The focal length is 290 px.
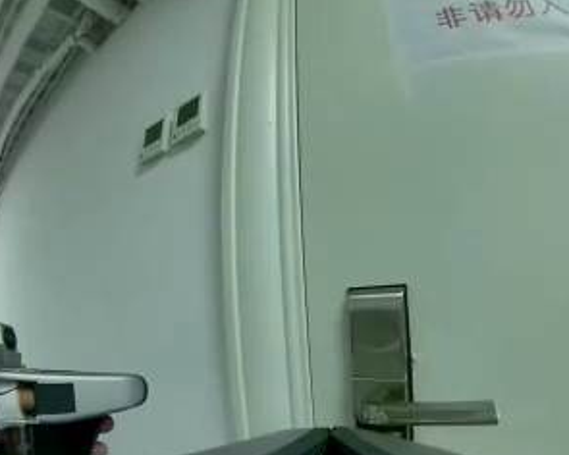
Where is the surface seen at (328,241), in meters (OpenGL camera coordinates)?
(0.053, -0.017, -0.350)

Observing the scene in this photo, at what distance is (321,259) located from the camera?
1.149 feet

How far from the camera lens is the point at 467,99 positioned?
0.286 meters

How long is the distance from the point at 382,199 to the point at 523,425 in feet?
0.938

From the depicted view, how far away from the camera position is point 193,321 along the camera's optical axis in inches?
17.57

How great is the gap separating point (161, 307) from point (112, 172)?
398 millimetres

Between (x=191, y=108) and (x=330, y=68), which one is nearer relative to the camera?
(x=330, y=68)

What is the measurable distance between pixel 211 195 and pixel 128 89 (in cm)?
54.0

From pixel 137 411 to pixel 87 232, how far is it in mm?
477

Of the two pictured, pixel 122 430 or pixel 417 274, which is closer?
pixel 417 274

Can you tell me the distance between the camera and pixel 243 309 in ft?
1.230

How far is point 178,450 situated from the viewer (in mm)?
424

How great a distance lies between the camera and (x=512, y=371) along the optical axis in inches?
7.97

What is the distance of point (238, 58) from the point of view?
1.573 ft

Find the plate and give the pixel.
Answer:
[380, 353]

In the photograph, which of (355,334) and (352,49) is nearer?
(355,334)

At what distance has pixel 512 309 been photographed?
0.218 m

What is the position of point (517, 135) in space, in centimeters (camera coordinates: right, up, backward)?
(23.5, 10.7, -24.7)
